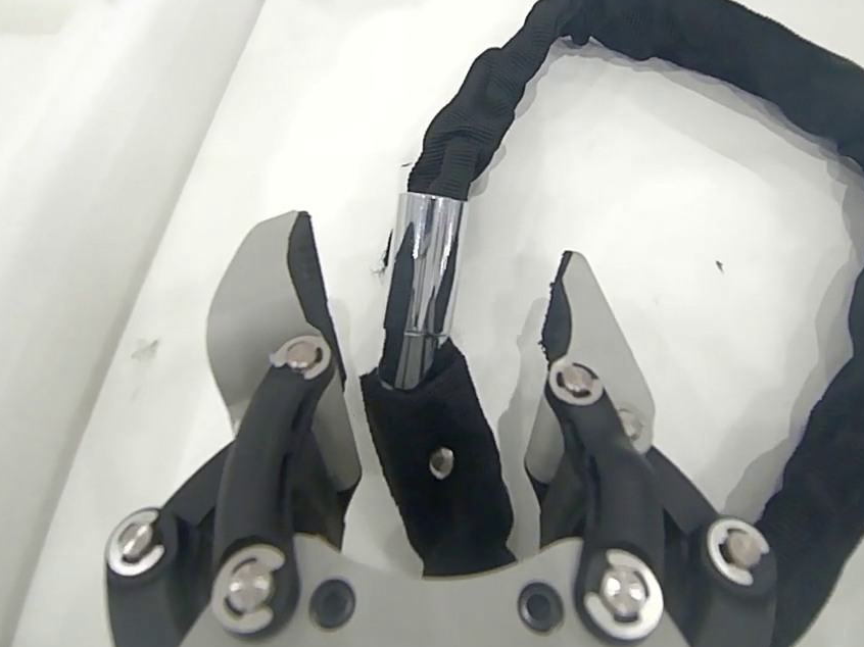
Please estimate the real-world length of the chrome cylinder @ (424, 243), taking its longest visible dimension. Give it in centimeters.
Somewhere around 4.9 centimeters.
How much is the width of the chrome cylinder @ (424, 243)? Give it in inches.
Around 0.6 inches, I'd say.
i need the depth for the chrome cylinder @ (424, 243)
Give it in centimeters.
Depth: 12.3 centimeters.
